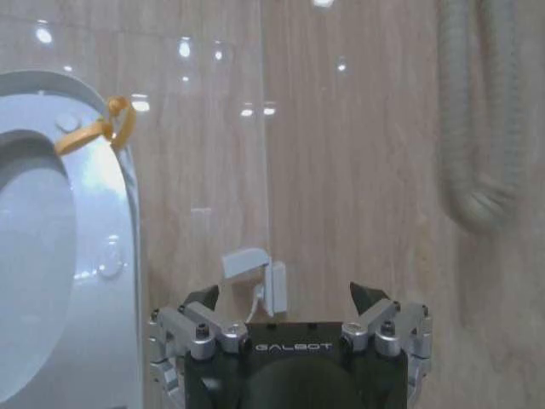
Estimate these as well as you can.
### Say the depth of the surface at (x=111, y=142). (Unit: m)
Depth: 0.470 m.

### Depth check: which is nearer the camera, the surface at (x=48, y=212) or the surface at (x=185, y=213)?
Pretty sure it's the surface at (x=48, y=212).

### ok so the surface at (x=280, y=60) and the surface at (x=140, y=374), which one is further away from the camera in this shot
The more distant is the surface at (x=280, y=60).

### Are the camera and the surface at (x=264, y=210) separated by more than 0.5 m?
yes

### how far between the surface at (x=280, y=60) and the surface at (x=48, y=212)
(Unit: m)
0.560 m or so.

